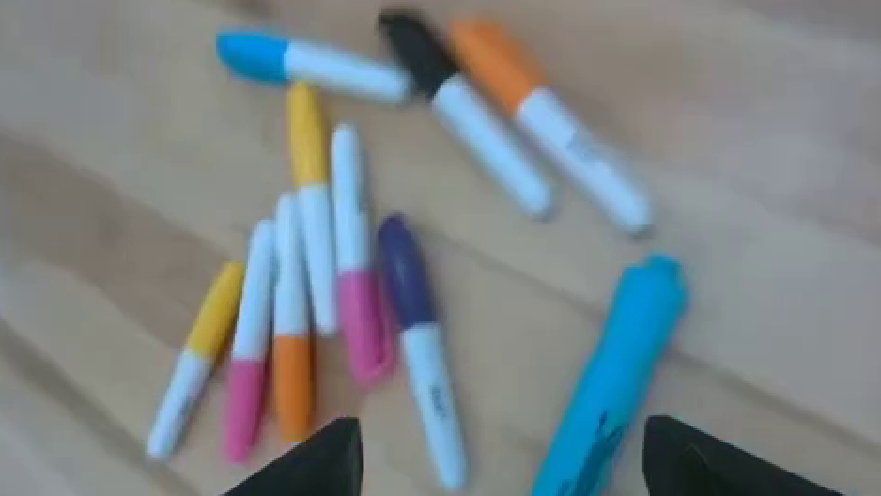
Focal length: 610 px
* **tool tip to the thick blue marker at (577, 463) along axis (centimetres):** 4.4
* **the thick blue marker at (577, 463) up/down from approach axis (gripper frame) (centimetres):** down: 3.4
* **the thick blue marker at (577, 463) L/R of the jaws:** right
